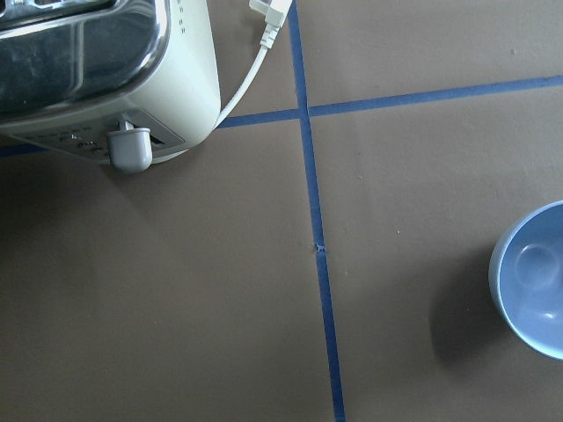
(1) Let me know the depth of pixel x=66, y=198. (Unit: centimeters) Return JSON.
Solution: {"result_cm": 40.6}
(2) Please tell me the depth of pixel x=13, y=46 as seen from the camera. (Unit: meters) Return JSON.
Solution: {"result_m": 0.214}
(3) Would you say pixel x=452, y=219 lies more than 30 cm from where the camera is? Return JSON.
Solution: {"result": true}
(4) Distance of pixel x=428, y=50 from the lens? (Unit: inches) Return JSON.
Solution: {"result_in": 15.4}
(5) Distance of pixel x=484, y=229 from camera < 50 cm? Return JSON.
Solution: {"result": true}
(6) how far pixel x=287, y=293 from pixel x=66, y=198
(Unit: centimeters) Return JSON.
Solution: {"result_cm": 23.8}
